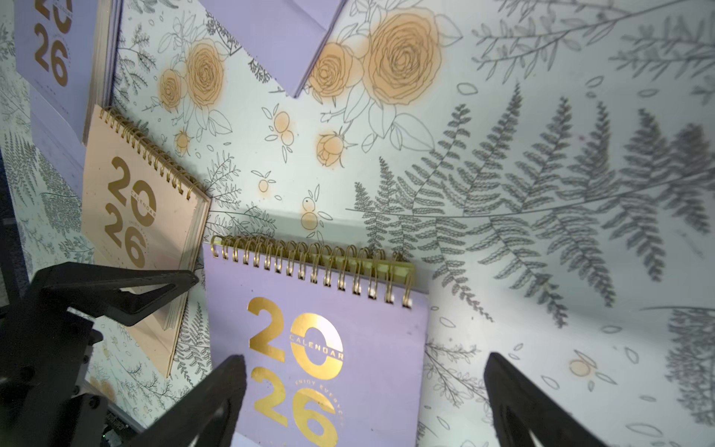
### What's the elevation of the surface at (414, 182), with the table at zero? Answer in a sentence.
It's 0.000 meters up.

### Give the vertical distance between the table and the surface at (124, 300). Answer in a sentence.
Its height is 0.041 meters.

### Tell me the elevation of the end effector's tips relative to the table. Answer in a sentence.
The drop is 0.056 meters.

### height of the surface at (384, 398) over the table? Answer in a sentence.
It's 0.032 meters up.

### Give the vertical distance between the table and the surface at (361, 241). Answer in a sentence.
Its height is 0.000 meters.

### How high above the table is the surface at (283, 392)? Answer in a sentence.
It's 0.034 meters up.

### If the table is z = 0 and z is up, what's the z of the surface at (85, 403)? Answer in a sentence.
Its height is 0.080 meters.

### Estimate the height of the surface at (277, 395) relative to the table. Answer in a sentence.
It's 0.034 meters up.

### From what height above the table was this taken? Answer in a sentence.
It's 0.133 meters up.

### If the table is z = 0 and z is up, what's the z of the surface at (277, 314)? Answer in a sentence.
Its height is 0.034 meters.

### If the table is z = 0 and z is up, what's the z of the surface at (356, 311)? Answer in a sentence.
It's 0.034 meters up.

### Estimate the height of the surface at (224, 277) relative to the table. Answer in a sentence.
Its height is 0.034 meters.

